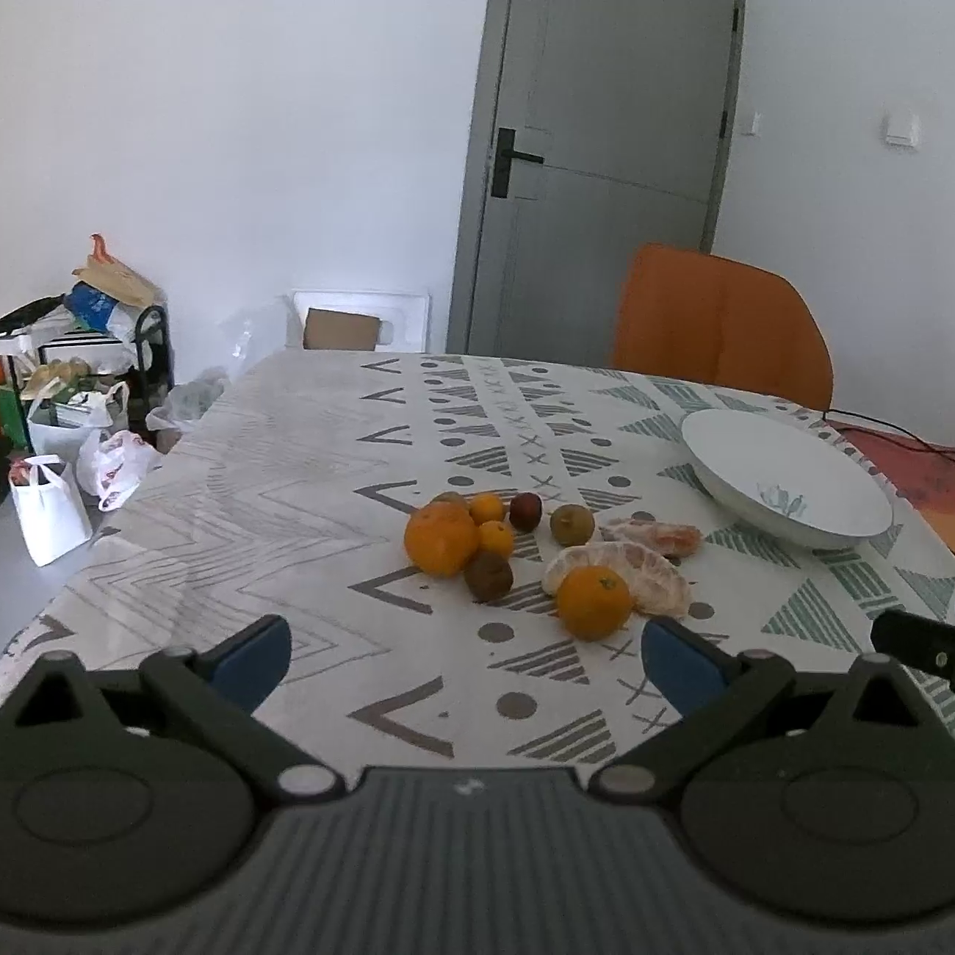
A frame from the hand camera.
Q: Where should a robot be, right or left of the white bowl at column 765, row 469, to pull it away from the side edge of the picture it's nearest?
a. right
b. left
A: b. left
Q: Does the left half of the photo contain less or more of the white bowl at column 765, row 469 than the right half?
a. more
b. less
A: b. less
